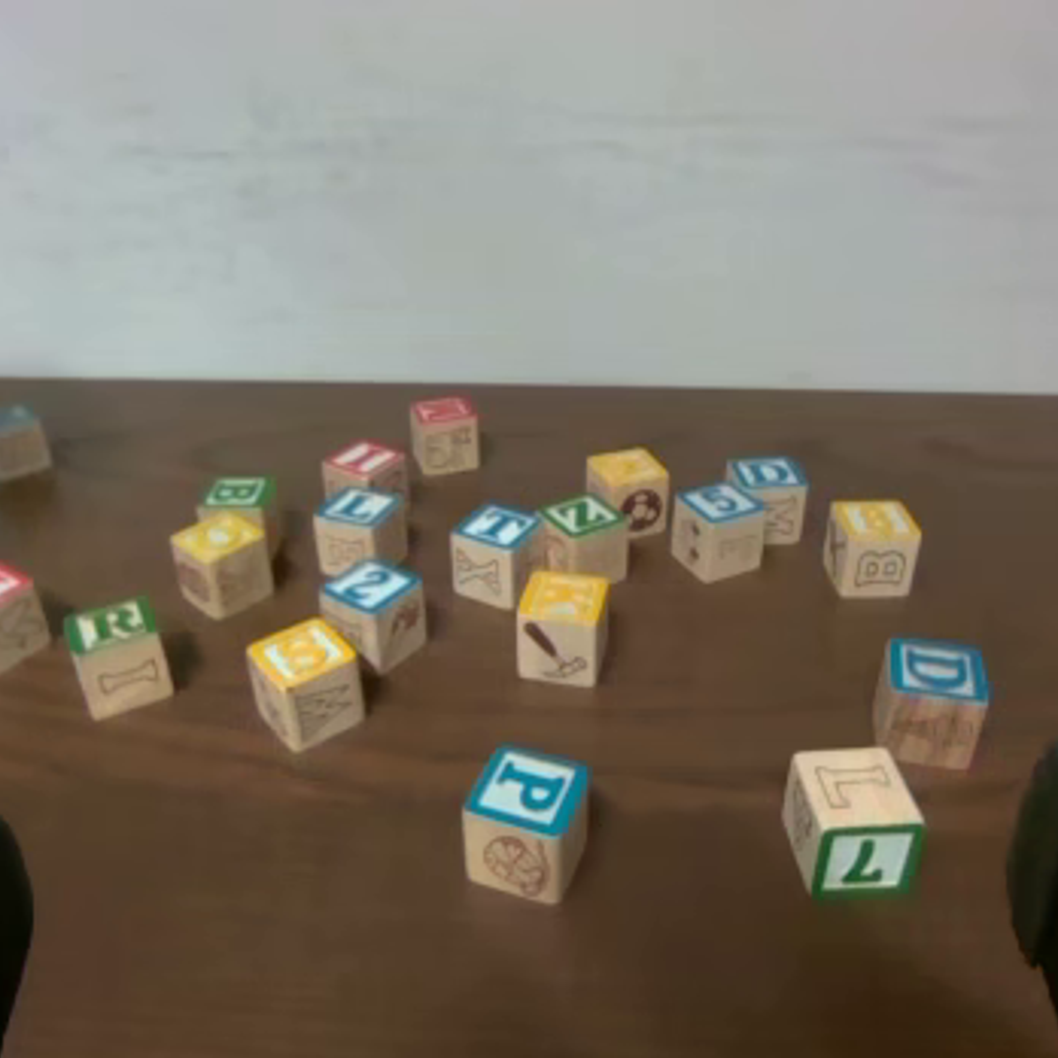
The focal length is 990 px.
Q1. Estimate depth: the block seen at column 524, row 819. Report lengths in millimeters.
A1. ~281 millimeters.

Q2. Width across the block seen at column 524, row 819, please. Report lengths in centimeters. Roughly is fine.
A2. ~4 centimeters.

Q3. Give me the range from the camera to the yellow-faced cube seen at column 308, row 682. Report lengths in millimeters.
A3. ~337 millimeters.

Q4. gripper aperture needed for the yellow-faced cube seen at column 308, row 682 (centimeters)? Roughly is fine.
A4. ~4 centimeters.

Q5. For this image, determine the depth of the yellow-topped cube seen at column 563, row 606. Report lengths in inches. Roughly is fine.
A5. ~14 inches.

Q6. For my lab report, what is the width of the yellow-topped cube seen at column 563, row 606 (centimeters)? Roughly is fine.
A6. ~3 centimeters.

